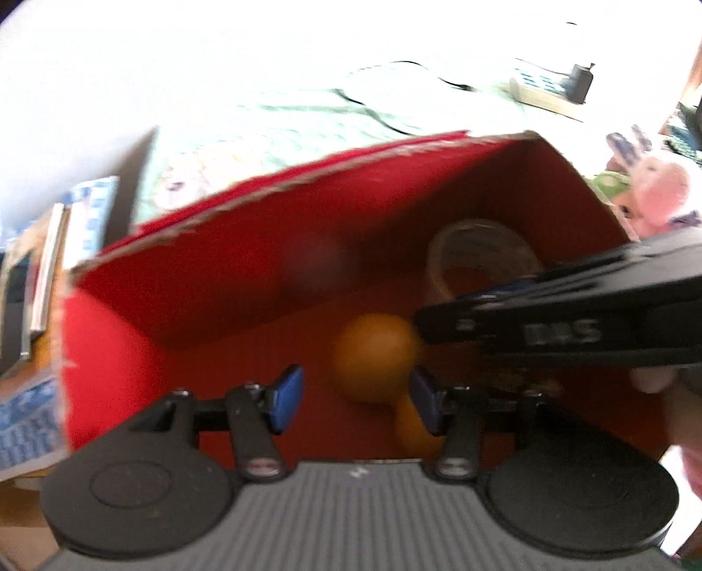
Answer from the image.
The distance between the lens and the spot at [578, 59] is 517 millimetres.
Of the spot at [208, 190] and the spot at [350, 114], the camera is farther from the spot at [350, 114].
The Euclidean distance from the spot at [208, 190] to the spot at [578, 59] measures 869 millimetres.
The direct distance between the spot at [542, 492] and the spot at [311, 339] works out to 211 millimetres.
